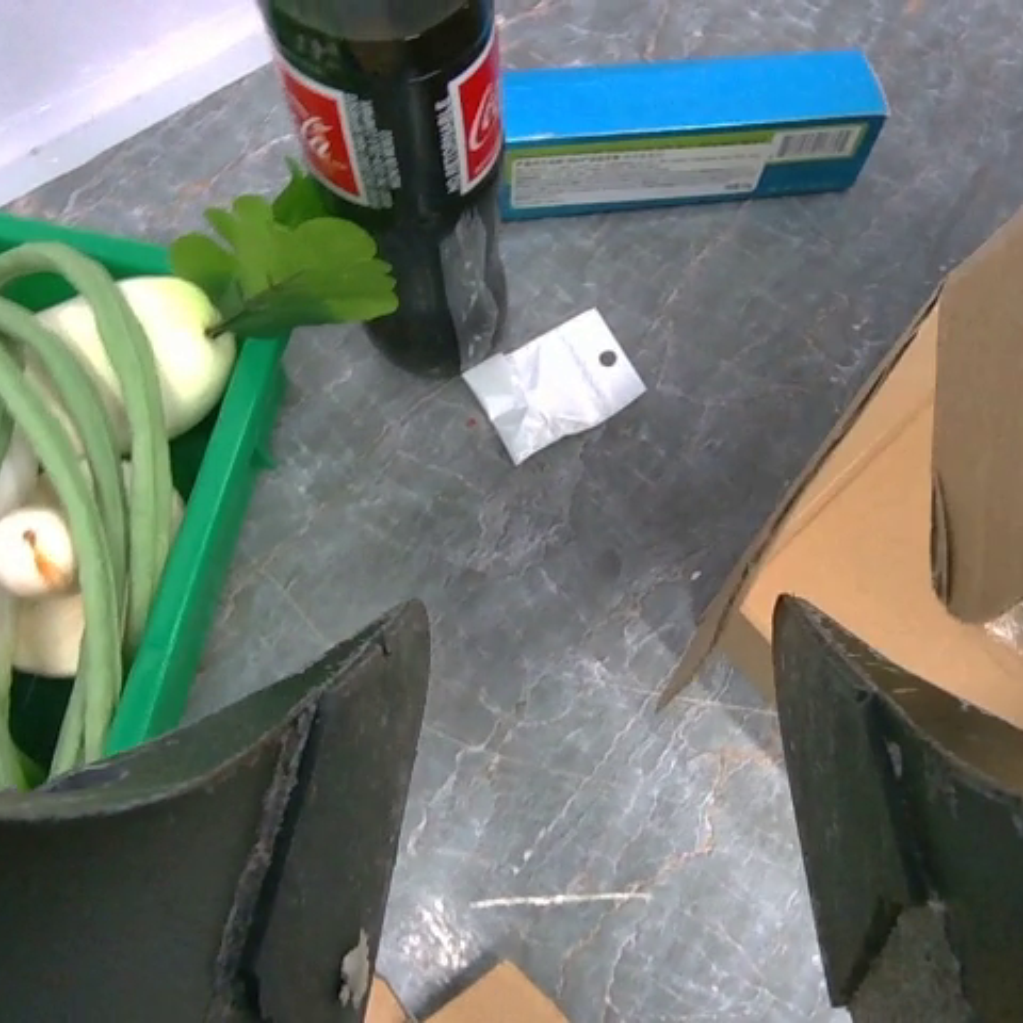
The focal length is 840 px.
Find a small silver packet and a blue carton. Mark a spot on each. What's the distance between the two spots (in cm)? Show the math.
Small silver packet: at (550, 384), depth ≈ 37.0 cm
Blue carton: at (683, 128), depth ≈ 36.3 cm
Difference across the image ≈ 12.5 cm
Depth difference = 37.0 - 36.3 = 0.7 cm
Total distance = √(difference across the image² + depth difference²) = √(12.5² + 0.7²) = 12.5 cm
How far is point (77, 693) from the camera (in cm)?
26.4
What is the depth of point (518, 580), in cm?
35.2
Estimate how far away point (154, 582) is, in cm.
27.7
